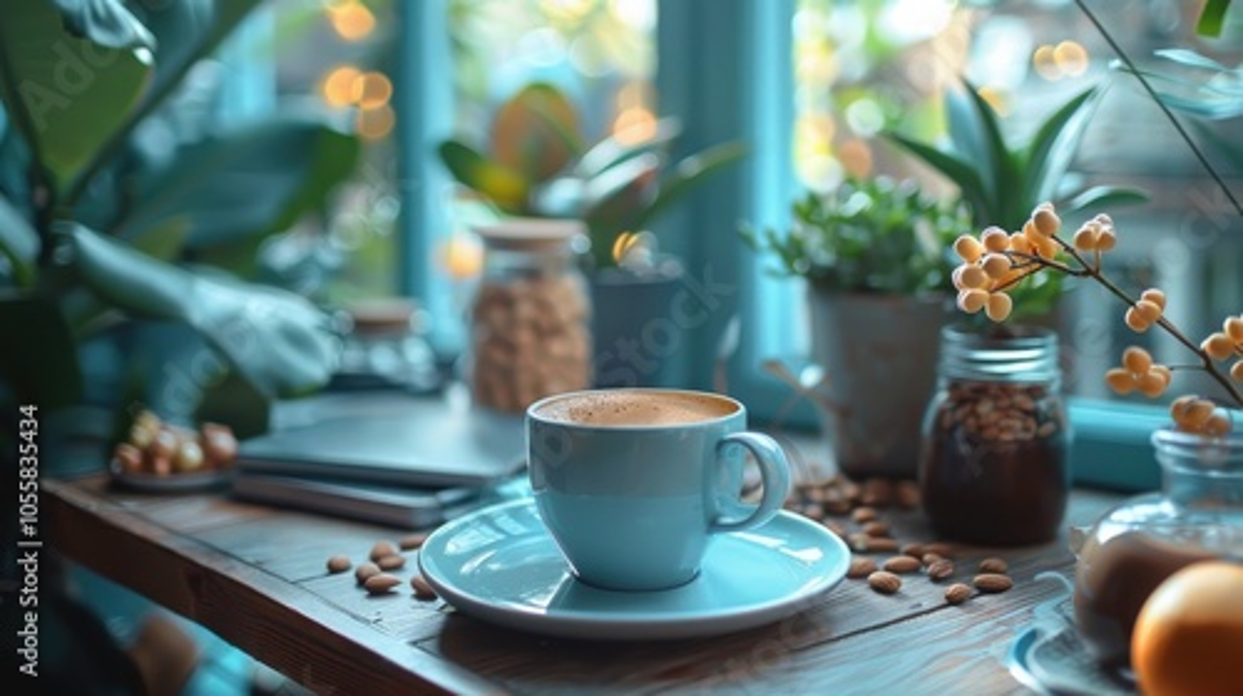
What is the Euclidean distance between the blue coffee cup at (647,480) and the glass jar of nuts at (995,438)? Don't use digits.
=> nineteen centimetres
Between the blue saucer at (563,605) and the gray ceramic pot at (876,376), which is nearer the lens?
=> the blue saucer
Which object has the greater depth, the blue coffee cup at (647,480) or the notebook on table at (394,446)?
=> the notebook on table
Let me know the depth of the glass jar of nuts at (995,438). Don't use digits.
=> ninety-one centimetres
The spot at pixel (192,563) and the spot at pixel (836,155): which is further from the camera?
=> the spot at pixel (836,155)
How far does the spot at pixel (1199,210) lie from the point of view of this shot? Don't use digits.
=> one hundred ten centimetres
The spot at pixel (727,366) is how far from the camera? Don't use digits.
=> one hundred twenty-four centimetres
distance the blue saucer at (563,605) and the spot at pixel (727,366)
Don't use digits.
=> forty-six centimetres
